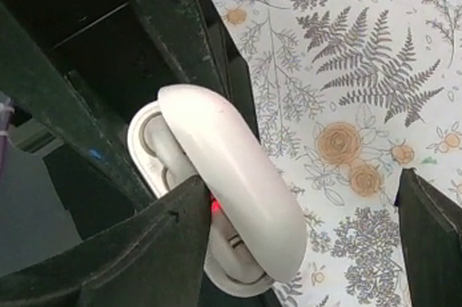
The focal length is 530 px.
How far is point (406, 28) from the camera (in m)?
0.49
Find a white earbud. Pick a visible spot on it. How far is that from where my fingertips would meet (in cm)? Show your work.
Where the fingertips would meet: pixel (304, 186), depth ~ 14.9 cm
White earbud: pixel (189, 133), depth ~ 14.2 cm
Forward = object depth - fingertip depth = 14.2 - 14.9 = -0.7 cm
Right of the fingertips ~ -3.1 cm
Down from the fingertips ~ -1.5 cm
Straight-line distance = sqrt(forward**2 + right**2 + down**2) = sqrt((-0.7)**2 + (-3.1)**2 + (-1.5)**2) = 3.5 cm
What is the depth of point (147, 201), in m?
0.16
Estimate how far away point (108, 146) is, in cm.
16.0
